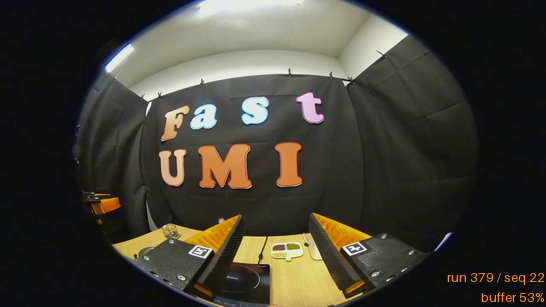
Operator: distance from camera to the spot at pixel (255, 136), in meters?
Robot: 0.861m
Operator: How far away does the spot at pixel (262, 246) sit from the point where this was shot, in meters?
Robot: 0.587m
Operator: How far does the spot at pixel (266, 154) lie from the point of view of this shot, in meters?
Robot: 0.842m
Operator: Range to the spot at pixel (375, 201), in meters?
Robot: 0.684m
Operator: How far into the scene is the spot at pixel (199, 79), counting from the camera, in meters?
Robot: 1.033m
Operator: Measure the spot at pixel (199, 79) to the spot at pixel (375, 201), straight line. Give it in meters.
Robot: 1.937m
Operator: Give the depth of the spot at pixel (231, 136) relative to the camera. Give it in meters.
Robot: 0.856m
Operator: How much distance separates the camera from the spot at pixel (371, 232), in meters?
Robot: 0.619m
